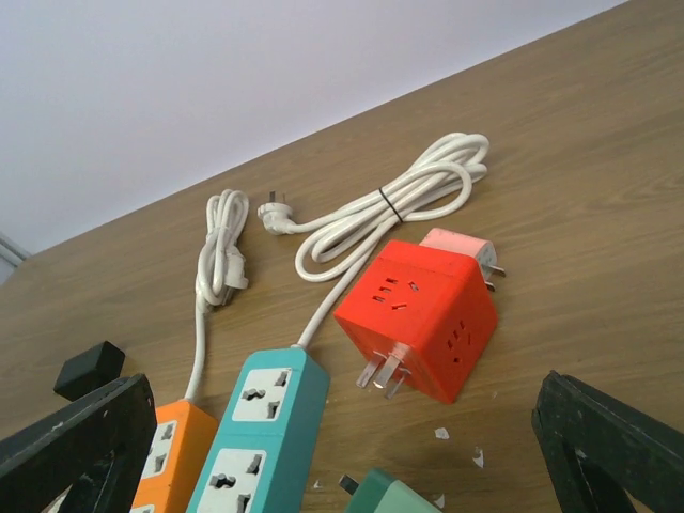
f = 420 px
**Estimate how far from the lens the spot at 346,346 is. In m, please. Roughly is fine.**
Close to 0.29 meters.

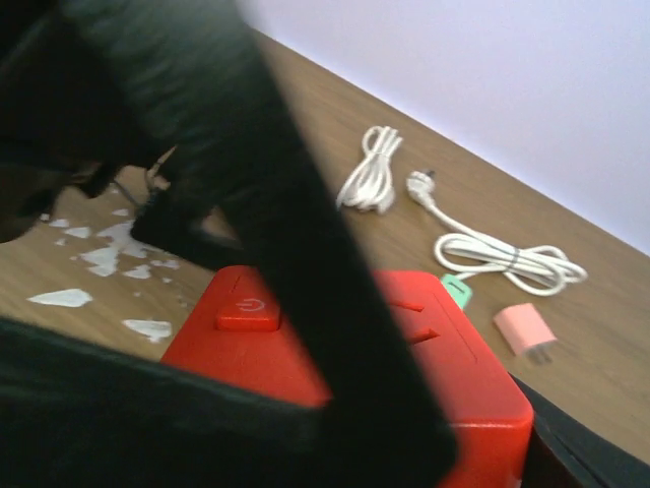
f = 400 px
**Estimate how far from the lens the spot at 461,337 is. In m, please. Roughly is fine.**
Close to 0.07 meters.

